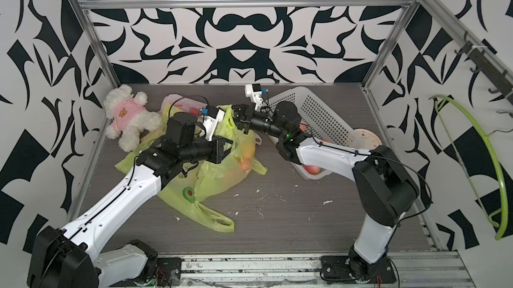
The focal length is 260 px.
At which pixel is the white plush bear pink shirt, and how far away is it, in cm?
(129, 113), 100.4 cm
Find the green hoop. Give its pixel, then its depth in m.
(454, 102), 0.742 m
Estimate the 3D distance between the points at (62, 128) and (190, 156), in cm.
53.9
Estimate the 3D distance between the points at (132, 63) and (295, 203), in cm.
88.8
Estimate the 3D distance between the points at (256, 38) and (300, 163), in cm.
60.1
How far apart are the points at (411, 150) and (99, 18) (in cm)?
126.6
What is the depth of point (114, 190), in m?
0.489
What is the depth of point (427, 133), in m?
0.898
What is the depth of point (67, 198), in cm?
89.7
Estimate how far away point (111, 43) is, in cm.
108.9
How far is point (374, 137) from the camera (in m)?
1.014
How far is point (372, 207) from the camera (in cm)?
50.8
